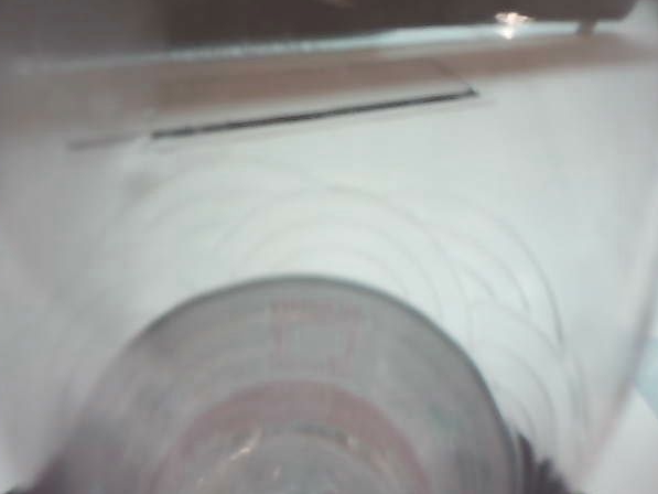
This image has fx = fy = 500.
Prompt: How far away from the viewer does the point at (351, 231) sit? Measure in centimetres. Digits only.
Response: 32.4

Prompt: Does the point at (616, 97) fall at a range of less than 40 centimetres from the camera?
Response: nope

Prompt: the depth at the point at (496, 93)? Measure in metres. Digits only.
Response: 0.515

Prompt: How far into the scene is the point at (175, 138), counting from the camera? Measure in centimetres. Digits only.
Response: 38.9

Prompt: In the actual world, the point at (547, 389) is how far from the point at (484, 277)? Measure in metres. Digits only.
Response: 0.078

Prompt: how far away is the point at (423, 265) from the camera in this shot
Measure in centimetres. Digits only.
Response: 30.5

